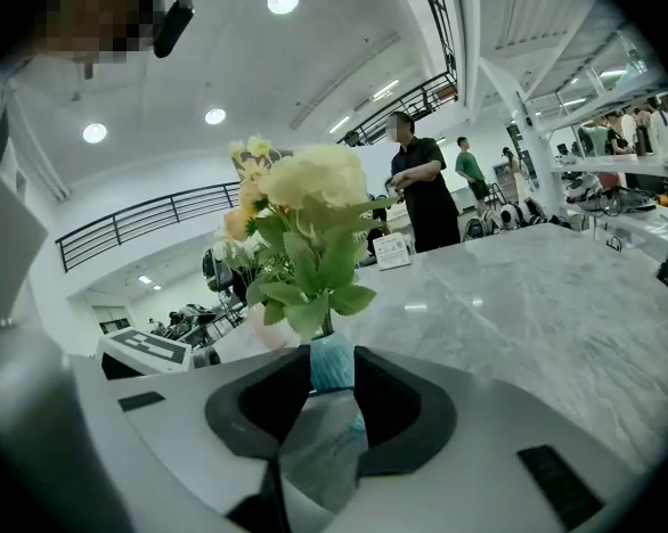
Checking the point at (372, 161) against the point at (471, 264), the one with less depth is the point at (471, 264).
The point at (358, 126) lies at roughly 4301 millimetres from the camera.
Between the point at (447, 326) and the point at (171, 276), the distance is 6187 millimetres.
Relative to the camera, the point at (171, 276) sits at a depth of 3932 millimetres.
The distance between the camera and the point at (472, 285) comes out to 288 millimetres.
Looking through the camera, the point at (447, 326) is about 232 millimetres away.
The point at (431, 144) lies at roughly 986 millimetres from the camera.
